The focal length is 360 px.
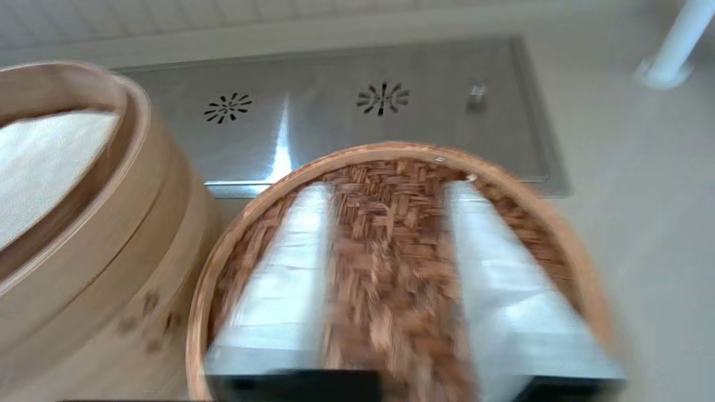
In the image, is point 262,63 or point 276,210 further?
point 262,63

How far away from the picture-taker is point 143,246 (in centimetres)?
25.4

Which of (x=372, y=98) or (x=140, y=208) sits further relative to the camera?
(x=372, y=98)

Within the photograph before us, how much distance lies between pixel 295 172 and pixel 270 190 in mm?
29

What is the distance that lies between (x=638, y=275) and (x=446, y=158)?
0.221 meters

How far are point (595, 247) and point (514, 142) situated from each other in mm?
177

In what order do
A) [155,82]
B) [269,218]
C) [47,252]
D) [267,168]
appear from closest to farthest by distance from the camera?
[47,252], [269,218], [267,168], [155,82]

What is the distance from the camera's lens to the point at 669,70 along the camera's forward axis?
1.629ft

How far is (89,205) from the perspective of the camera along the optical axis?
23.0 centimetres

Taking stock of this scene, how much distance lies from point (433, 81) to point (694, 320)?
454mm

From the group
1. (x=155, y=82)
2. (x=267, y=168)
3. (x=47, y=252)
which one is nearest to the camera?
(x=47, y=252)

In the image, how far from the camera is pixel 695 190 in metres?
0.394

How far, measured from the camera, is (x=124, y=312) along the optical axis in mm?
251

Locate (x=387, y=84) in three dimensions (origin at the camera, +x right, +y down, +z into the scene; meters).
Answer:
(0.049, -0.204, 0.615)

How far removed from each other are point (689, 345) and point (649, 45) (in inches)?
19.11

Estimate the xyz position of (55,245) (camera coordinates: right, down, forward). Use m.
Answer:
(-0.174, 0.024, 0.206)

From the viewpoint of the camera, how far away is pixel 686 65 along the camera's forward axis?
0.516 m

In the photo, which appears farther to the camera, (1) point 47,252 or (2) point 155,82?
(2) point 155,82

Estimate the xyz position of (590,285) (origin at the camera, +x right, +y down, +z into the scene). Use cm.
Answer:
(15.5, 5.5, 24.0)

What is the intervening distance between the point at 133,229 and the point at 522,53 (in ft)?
2.057

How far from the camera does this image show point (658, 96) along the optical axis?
1.615ft

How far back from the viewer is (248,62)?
0.734 meters

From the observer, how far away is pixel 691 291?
0.326 meters
